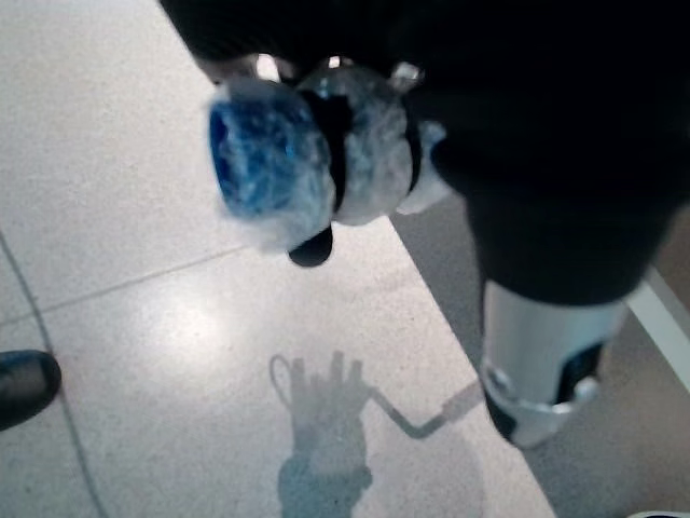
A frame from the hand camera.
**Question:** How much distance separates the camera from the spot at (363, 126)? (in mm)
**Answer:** The spot at (363, 126) sits 83 mm from the camera.

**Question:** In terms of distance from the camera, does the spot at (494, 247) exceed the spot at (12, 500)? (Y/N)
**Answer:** N

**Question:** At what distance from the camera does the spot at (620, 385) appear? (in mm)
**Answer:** The spot at (620, 385) has a depth from the camera of 532 mm.

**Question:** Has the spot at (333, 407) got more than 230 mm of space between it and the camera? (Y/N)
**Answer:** Y

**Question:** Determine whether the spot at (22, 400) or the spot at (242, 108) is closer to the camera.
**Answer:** Looking at the spot at (22, 400) and the spot at (242, 108), what sits nearer the lens is the spot at (242, 108).

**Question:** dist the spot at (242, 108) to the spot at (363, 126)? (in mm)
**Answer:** The segment joining the spot at (242, 108) and the spot at (363, 126) has a length of 29 mm.

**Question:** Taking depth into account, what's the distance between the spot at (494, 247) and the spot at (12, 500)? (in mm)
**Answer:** The spot at (12, 500) lies at a distance from the spot at (494, 247) of about 466 mm.

